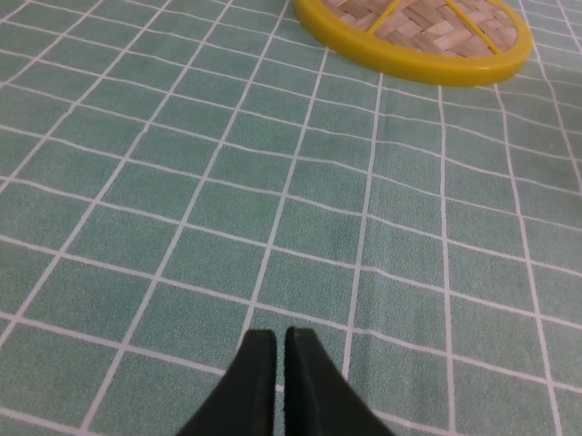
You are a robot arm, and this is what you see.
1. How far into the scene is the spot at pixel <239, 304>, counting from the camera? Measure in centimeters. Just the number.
26.0
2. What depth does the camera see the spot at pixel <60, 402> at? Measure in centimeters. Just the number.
21.0
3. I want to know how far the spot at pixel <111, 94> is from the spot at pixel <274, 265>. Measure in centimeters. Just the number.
17.4
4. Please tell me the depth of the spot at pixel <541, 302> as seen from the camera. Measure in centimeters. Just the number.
29.9
